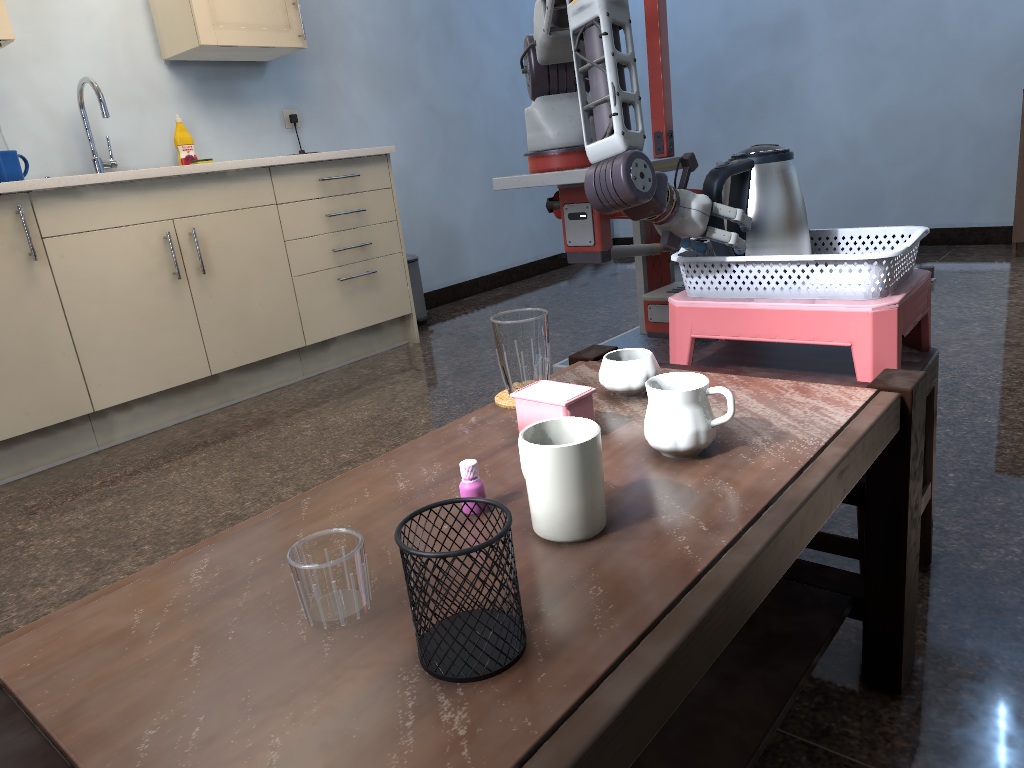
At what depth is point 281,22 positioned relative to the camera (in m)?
3.16

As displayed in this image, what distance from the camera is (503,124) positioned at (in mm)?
4732

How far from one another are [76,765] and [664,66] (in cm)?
139.1

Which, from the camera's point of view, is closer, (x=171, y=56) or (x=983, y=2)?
(x=171, y=56)

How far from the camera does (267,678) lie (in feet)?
1.77

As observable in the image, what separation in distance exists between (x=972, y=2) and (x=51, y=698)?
16.235 feet

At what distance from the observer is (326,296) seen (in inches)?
124.58

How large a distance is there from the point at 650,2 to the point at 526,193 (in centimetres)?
362.6

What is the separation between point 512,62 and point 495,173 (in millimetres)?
720

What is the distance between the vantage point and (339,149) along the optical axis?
3822 mm

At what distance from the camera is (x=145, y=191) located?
2.56m

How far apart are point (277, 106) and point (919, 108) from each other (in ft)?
11.58

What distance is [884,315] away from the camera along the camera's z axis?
3.421 ft

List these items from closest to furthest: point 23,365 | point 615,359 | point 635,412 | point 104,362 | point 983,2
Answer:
1. point 635,412
2. point 615,359
3. point 23,365
4. point 104,362
5. point 983,2

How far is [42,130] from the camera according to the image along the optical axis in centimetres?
281.4

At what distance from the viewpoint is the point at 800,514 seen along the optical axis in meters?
0.69

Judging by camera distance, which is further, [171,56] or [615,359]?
[171,56]

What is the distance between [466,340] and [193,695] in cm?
302.0

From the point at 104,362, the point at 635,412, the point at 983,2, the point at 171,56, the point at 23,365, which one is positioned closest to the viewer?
the point at 635,412

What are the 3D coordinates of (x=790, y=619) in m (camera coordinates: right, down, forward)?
(0.390, 0.330, 1.041)

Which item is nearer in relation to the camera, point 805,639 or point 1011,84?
point 805,639

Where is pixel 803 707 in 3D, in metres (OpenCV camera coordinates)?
(0.419, 0.465, 1.069)

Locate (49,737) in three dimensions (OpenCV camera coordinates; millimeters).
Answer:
(-320, 245, 515)
